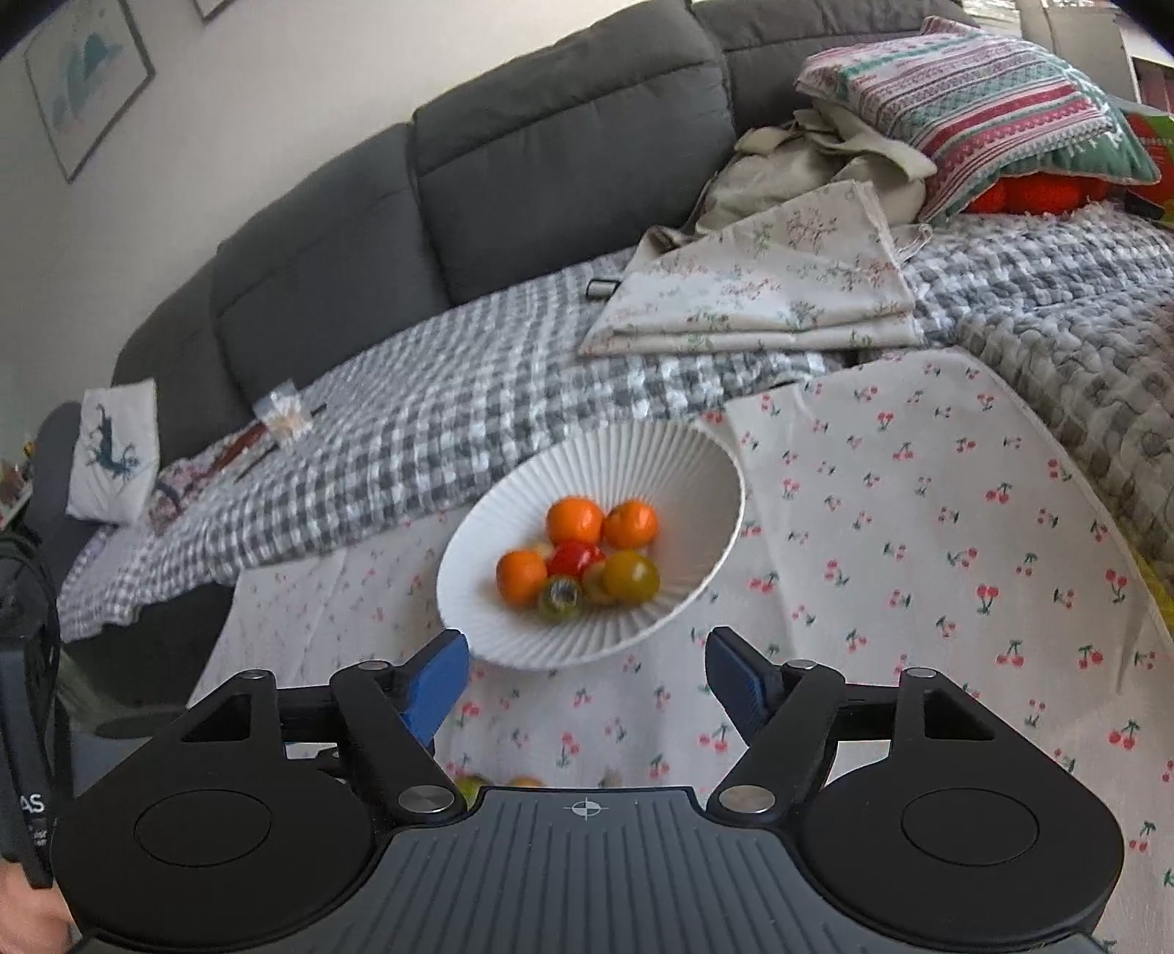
How wide does the green fruit located at column 560, row 601 measure? (in centimeters) Roughly is fine. Answer: 3
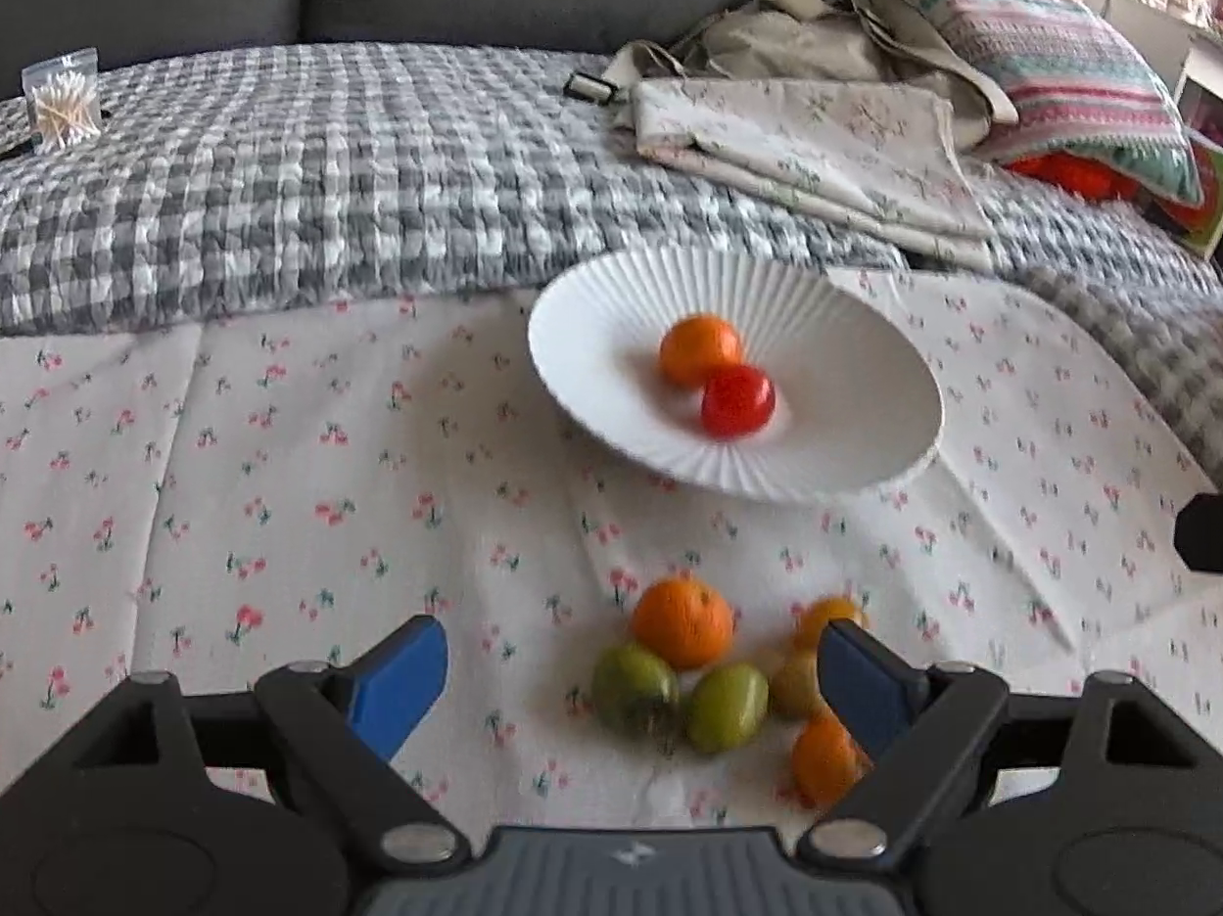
How wide does the tomato located at column 737, row 397 measure? (in centimeters) Roughly is fine. Answer: 4
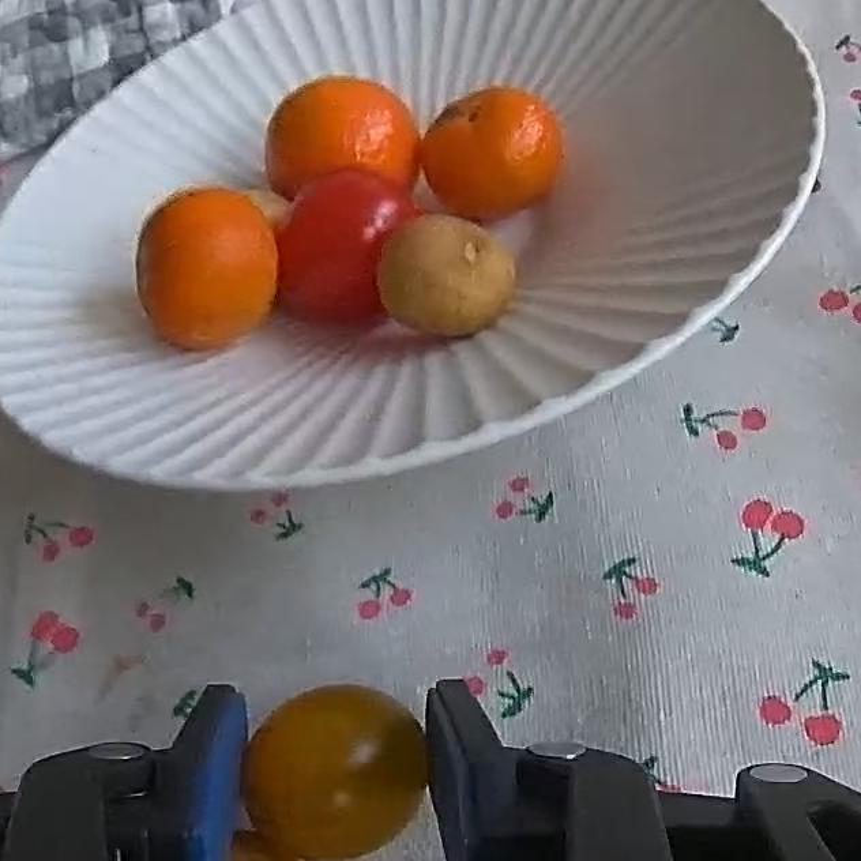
How wide does the small tan fruit located at column 447, row 279 measure? (in centimeters) Roughly is fine. Answer: 3
